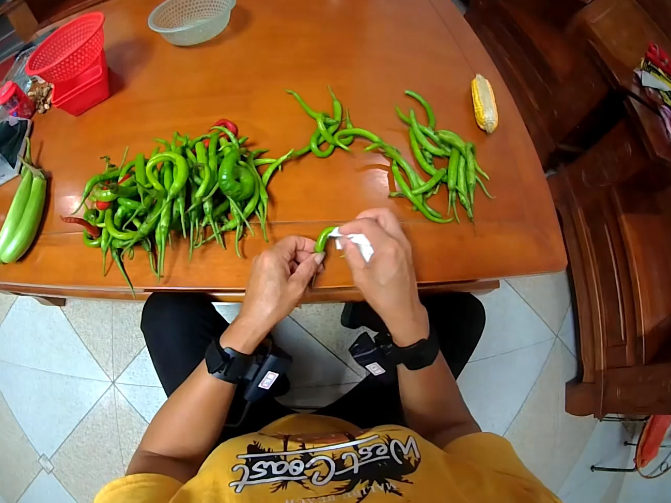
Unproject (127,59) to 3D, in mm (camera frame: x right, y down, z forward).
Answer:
(-420, -410, 471)

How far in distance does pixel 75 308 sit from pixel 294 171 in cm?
94.7

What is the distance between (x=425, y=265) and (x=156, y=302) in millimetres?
439

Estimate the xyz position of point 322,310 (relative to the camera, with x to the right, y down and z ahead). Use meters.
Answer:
(-0.036, 0.176, 0.936)

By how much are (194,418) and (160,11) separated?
0.74 m

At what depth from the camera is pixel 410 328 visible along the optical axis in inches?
12.69

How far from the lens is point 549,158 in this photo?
3.719 feet

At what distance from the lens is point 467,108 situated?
1.704 feet

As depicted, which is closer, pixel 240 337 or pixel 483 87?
pixel 240 337

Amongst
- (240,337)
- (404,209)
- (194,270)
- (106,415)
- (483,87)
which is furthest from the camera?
(106,415)

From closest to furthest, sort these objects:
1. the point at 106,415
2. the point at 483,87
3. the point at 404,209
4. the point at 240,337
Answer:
the point at 240,337 → the point at 404,209 → the point at 483,87 → the point at 106,415

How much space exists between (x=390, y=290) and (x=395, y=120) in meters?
0.30

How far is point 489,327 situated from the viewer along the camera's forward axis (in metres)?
1.00

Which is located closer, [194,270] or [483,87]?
[194,270]

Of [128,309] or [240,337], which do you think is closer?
[240,337]

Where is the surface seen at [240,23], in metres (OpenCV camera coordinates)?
(-0.183, -0.482, 0.522)

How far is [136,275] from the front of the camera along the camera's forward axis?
14.31 inches

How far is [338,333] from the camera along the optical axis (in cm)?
90.6

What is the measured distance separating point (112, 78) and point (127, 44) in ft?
0.43

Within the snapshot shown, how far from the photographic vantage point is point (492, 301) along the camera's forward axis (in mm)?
1029

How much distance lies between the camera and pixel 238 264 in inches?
15.05

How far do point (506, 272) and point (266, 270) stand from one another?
14.59 inches

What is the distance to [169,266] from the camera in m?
0.37
